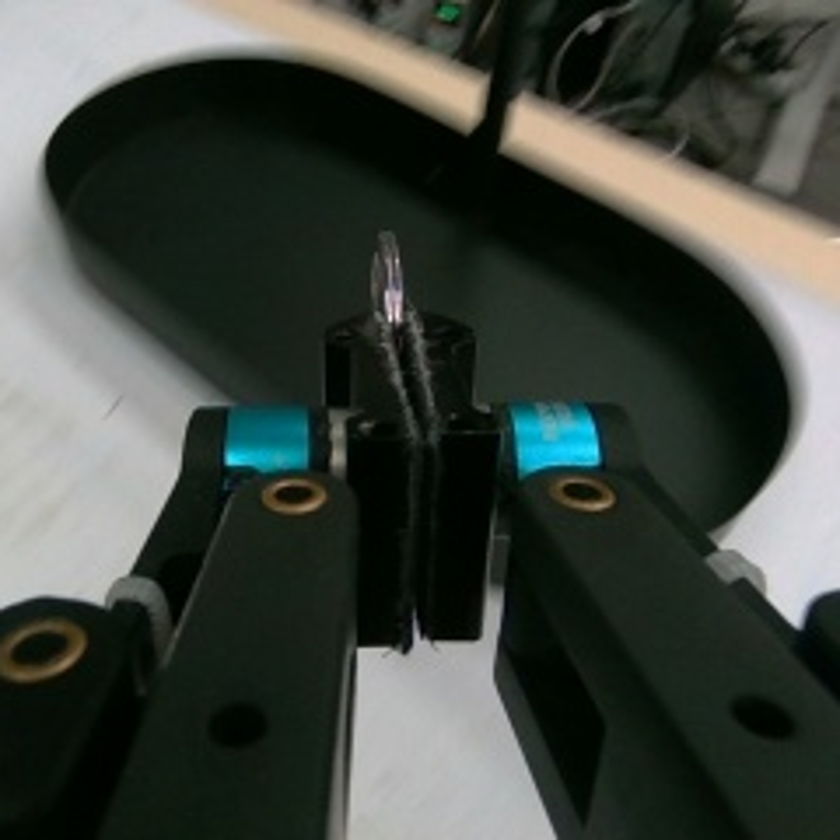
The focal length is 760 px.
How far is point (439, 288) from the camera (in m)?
0.298
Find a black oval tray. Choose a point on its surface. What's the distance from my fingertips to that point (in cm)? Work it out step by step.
Where the fingertips would meet: pixel (391, 463), depth: about 11.2 cm
Black oval tray: pixel (232, 166), depth: about 34.4 cm
Ahead = object depth - fingertip depth = 34.4 - 11.2 = 23.2 cm
Right of the fingertips: about -5.3 cm
Down from the fingertips: about -12.1 cm
Straight-line distance = sqrt(ahead^2 + right^2 + down^2) = sqrt(23.2^2 + (-5.3)^2 + (-12.1)^2) = 26.7 cm
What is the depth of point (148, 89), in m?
0.340
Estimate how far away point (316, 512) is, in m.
0.074
